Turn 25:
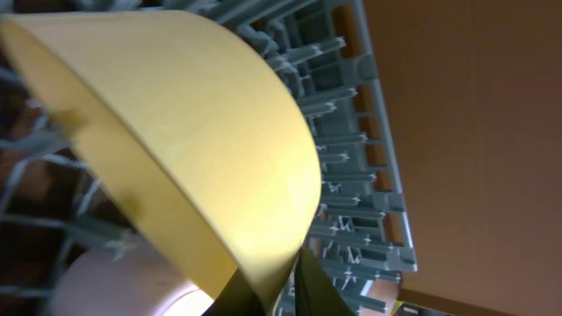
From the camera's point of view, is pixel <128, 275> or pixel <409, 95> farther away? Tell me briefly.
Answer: That would be pixel <409, 95>.
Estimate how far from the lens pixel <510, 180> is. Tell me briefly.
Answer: 43.0cm or so.
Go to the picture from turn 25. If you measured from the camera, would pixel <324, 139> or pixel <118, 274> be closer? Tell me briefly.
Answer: Going with pixel <118, 274>.
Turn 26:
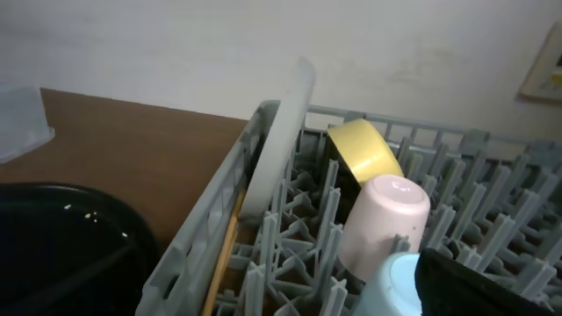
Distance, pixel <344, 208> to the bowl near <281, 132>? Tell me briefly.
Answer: My estimate is 17.2cm.
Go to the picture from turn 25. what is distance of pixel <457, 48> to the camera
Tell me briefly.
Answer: Looks like 40.4cm.
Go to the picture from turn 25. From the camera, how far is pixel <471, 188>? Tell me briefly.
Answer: Somewhere near 46.4cm.
